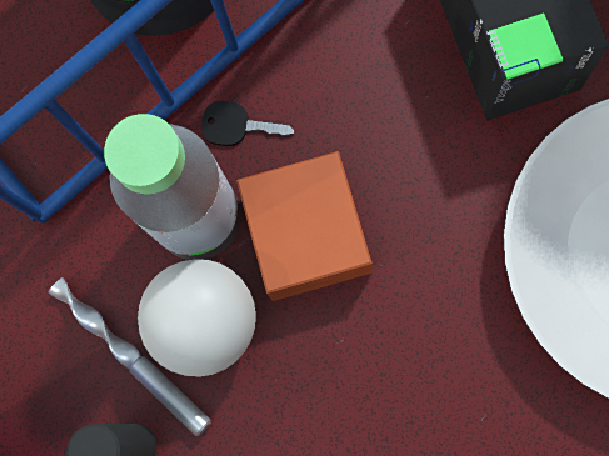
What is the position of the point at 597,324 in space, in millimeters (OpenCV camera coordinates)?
(146, 48, 438)

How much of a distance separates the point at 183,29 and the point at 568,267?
9.64 inches

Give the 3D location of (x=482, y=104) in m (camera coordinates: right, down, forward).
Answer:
(0.094, -0.066, 0.468)

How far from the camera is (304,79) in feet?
1.582

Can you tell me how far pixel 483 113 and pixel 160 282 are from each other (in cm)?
19.4

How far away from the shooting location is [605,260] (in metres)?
0.446

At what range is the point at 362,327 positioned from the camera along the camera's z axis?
451 millimetres

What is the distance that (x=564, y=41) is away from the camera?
41.4cm

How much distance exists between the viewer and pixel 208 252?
0.453 metres

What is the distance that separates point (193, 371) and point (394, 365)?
10.3 cm

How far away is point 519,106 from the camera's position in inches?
18.23

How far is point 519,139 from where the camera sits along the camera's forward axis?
1.531 feet

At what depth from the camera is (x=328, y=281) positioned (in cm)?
44.4

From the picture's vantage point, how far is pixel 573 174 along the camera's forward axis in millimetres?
450

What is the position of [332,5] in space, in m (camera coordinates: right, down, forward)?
(0.015, -0.124, 0.490)

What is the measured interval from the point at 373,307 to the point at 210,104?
14.1 centimetres
